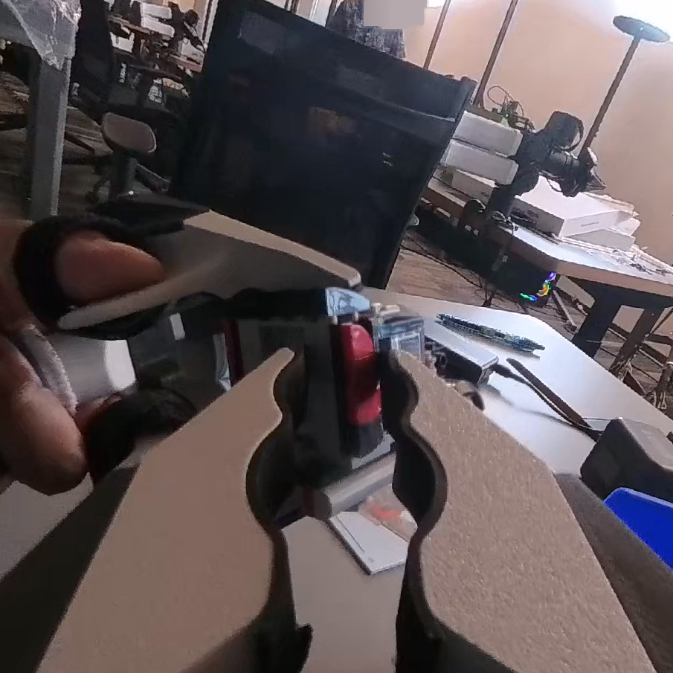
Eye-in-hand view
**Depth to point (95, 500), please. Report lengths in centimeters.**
Roughly 8.7 cm from the viewpoint.

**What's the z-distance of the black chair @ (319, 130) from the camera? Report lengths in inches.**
The depth is 42.0 in.

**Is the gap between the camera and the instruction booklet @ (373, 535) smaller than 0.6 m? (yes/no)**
yes

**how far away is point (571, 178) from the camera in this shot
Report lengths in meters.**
1.476 m or so.

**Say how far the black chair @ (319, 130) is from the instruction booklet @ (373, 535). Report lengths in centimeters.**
Around 86.0 cm.

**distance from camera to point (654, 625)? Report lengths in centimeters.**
It's about 6.8 cm away.

